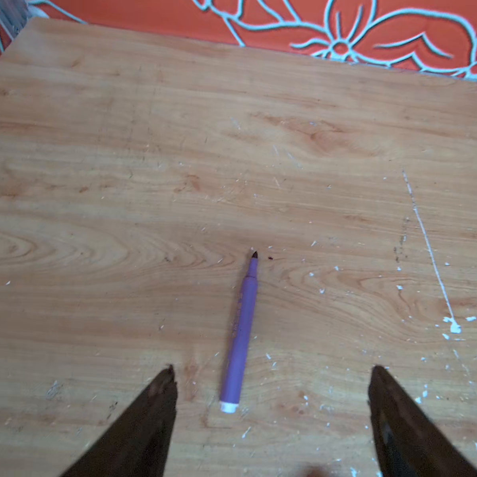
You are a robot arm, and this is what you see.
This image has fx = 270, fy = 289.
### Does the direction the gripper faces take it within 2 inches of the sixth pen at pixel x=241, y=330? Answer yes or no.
No.

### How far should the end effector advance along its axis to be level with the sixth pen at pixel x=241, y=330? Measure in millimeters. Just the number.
104

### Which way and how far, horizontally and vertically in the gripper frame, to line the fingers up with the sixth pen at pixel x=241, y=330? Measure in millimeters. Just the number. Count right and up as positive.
(-20, -84)

